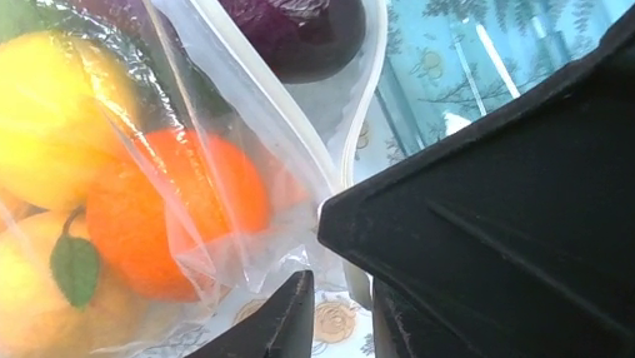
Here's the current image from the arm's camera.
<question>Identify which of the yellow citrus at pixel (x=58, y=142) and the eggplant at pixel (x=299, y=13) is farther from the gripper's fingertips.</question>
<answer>yellow citrus</answer>
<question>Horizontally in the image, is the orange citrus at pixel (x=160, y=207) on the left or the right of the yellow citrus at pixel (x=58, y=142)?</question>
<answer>right</answer>
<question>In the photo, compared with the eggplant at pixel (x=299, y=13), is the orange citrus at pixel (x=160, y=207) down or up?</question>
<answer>down</answer>
